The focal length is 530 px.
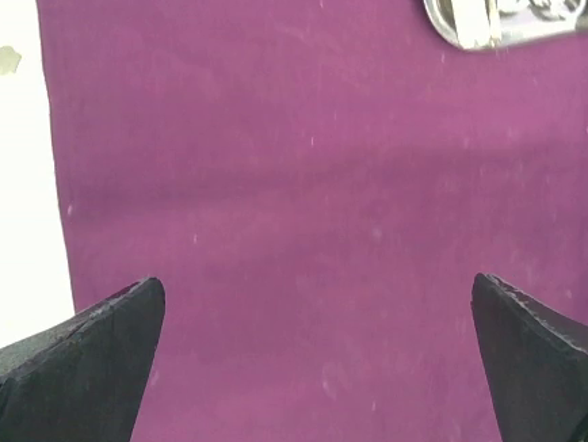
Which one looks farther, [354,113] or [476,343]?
[476,343]

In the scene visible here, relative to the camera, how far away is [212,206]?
29.1cm

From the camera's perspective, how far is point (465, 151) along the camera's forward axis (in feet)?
1.013

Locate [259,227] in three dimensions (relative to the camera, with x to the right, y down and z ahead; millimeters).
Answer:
(-18, 3, 296)

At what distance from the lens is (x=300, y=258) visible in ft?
0.994

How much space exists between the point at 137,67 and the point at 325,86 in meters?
0.099

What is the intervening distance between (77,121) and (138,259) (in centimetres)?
7.7

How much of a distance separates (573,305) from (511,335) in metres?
0.267

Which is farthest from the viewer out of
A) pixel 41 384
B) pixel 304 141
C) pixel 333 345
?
pixel 333 345

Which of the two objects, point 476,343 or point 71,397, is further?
point 476,343

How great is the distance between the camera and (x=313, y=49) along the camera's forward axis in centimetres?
28.6

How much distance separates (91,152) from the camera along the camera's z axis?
0.277 meters

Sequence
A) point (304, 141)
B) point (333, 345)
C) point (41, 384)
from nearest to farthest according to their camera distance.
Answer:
point (41, 384) → point (304, 141) → point (333, 345)

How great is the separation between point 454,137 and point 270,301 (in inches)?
5.69

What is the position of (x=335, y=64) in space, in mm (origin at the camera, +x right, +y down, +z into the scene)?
(23, -87, 289)

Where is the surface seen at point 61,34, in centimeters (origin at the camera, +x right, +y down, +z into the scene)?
(-11.4, -9.2, 26.8)

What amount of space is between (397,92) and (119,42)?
0.150 meters

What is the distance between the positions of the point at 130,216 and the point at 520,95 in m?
0.237

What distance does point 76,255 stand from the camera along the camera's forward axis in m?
0.284

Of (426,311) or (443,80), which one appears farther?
(426,311)

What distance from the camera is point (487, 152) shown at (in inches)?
12.25

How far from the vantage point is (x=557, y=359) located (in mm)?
89

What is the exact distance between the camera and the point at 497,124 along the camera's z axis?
12.19 inches
